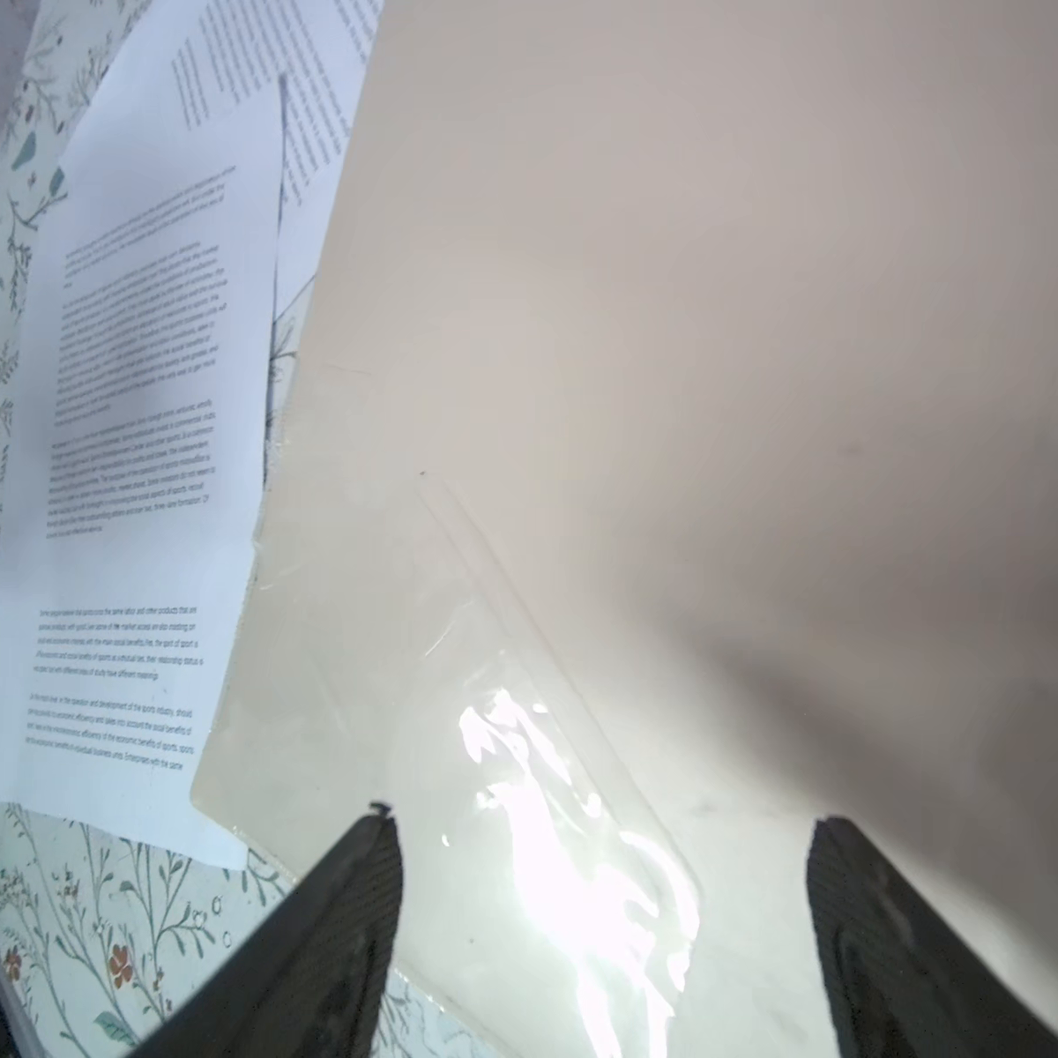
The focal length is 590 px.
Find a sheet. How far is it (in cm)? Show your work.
Location: (137, 406)
Endpoints: (105, 829), (144, 123)
Span in the image = √((144 − 105)² + (829 − 123)²) = 707 px
Real span ≈ 31.7 cm
Depth = focal length × real span ÷ span in the image = 590 × 31.7 ÷ 707 = 26.5 cm
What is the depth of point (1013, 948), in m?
0.111
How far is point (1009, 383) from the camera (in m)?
0.120
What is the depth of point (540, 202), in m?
0.180
